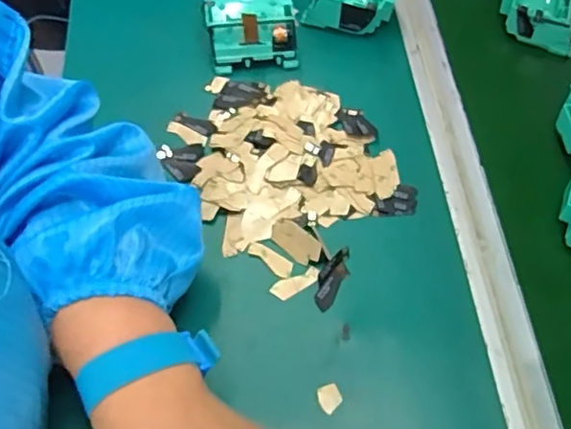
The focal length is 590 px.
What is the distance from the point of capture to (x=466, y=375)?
39.0 cm

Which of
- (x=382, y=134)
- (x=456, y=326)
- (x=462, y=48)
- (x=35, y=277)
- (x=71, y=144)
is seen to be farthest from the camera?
(x=462, y=48)

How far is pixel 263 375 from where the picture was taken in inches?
15.33

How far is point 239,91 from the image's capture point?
0.510 m

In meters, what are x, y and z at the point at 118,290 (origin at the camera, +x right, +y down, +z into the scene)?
(-0.088, 0.041, 0.329)

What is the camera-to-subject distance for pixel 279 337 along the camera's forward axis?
40.3cm

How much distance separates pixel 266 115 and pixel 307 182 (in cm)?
7.3

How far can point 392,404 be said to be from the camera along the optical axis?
1.256 ft

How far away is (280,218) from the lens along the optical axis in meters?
0.445

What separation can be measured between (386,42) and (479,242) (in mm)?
217

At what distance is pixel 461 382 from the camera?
0.388 metres

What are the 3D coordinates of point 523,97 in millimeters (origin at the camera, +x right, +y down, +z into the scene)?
(235, -116, 558)

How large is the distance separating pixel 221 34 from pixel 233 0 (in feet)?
0.109

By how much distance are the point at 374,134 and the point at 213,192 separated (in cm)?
14.1

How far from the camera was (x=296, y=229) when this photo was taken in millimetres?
433

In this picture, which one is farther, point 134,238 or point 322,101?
point 322,101

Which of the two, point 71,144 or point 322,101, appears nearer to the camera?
point 71,144

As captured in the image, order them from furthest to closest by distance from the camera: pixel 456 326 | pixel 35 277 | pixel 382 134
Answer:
pixel 382 134 > pixel 456 326 > pixel 35 277

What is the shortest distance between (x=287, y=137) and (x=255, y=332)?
158mm

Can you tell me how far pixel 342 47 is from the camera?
54.1 centimetres

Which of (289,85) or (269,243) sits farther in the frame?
(289,85)

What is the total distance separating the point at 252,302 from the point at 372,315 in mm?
84

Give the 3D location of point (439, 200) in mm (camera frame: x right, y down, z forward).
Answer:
(122, -11, 455)
